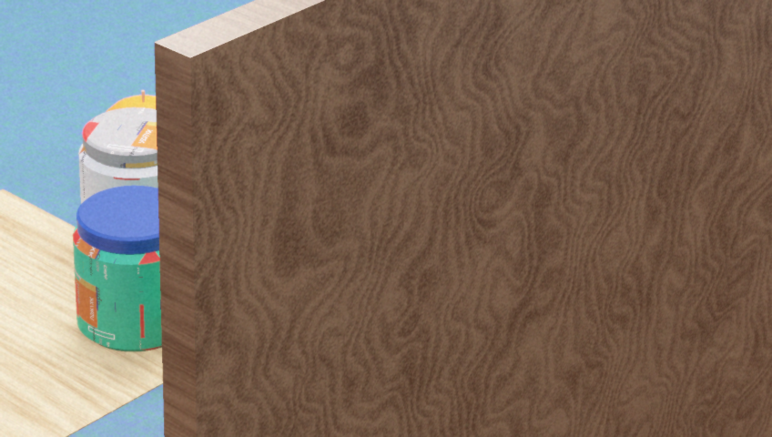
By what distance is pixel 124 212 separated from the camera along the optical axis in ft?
5.227

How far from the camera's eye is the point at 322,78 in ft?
2.916

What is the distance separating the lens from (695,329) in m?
1.244

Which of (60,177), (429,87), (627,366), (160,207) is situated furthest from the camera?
(60,177)

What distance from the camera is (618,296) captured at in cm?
115.7

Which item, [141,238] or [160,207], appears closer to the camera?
[160,207]

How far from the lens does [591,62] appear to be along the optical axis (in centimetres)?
105.0

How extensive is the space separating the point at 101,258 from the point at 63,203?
0.818ft

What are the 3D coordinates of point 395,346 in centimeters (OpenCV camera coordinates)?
(0.4, 6.0, 100.4)

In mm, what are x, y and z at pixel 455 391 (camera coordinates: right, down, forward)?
(35, 86, 1061)

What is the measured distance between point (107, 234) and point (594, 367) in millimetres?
515

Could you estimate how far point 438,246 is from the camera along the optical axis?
100.2cm

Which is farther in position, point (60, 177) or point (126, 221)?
point (60, 177)

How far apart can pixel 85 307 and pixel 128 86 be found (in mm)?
444

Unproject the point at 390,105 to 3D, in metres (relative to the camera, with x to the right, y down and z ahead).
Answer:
(0.002, -0.049, 0.932)

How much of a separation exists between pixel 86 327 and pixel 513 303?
612 millimetres

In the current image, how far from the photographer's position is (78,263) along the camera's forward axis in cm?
159.1

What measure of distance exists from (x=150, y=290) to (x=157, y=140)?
739 millimetres

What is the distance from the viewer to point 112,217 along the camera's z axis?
1.587m

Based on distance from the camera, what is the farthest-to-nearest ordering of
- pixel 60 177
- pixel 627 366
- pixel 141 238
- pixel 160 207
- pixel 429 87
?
pixel 60 177 → pixel 141 238 → pixel 627 366 → pixel 429 87 → pixel 160 207

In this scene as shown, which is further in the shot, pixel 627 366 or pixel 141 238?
pixel 141 238

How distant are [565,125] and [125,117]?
28.61 inches

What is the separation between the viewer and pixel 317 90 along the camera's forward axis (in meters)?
0.889
